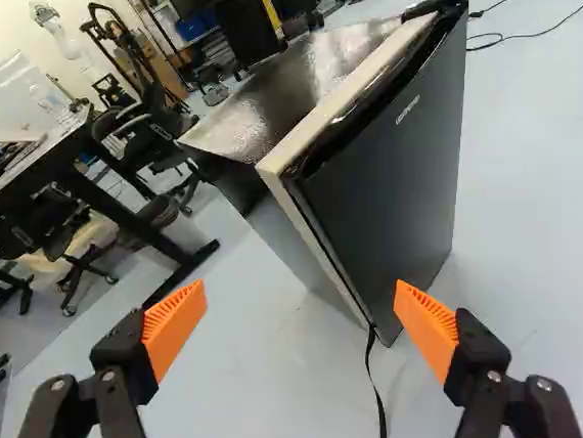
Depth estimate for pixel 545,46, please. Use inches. I'd say 60.7 in.
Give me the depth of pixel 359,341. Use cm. Roughly 82.8 cm from the viewpoint.
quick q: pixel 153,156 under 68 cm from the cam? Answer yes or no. no
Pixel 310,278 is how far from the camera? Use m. Roughly 0.792 m from the viewpoint.
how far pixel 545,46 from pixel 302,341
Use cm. Around 240.2 cm, point to point.
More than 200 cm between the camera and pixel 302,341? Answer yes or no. no
